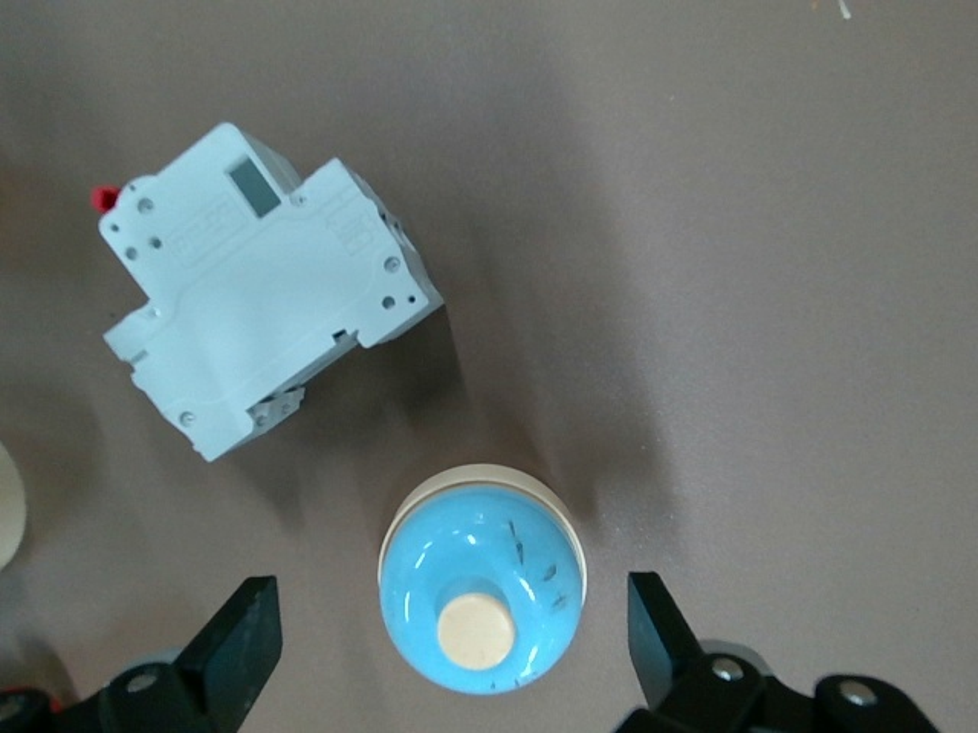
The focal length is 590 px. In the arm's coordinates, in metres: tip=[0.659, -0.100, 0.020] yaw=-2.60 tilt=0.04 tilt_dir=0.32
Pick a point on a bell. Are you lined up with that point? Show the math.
Bell: at (482, 596)
Spot straight below the gripper: (453, 583)
Offset right in the picture ≈ 0.008 m
Offset up in the picture ≈ 0.003 m
Picture right, in the arm's axes = (cos(yaw), sin(yaw)) = (cos(-2.60), sin(-2.60)) = (-0.857, -0.516)
Picture up, in the arm's axes = (-sin(yaw), cos(yaw)) = (0.516, -0.857)
Move = offset right × picture right + offset up × picture up = 0.008 × (-0.857, -0.516) + 0.003 × (0.516, -0.857) = (-0.005, -0.007) m
Target = tip + move = (0.659, -0.100) + (-0.005, -0.007) = (0.654, -0.107) m
Distance to move = √((-0.005)² + (-0.007)²) = 0.009 m
Lined up (within 0.02 m)? 0.009 < 0.02, so yes
